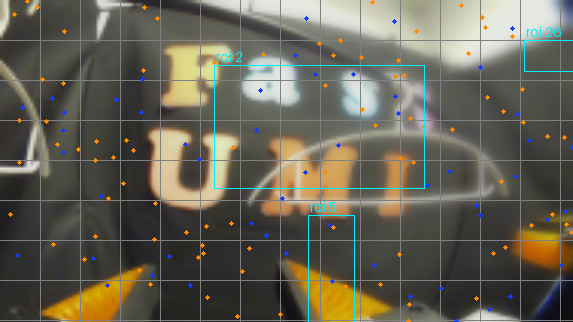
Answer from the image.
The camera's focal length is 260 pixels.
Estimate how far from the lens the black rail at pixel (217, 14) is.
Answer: 19.6 cm.
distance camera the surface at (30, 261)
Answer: 43.7 cm.
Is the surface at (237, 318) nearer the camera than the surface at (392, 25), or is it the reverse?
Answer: The surface at (237, 318).
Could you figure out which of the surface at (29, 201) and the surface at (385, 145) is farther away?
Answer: The surface at (385, 145).
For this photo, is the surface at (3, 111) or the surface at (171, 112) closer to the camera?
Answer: The surface at (3, 111).
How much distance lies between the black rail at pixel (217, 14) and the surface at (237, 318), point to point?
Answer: 103.9 cm.
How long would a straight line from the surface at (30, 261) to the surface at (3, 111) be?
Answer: 54.2 cm.
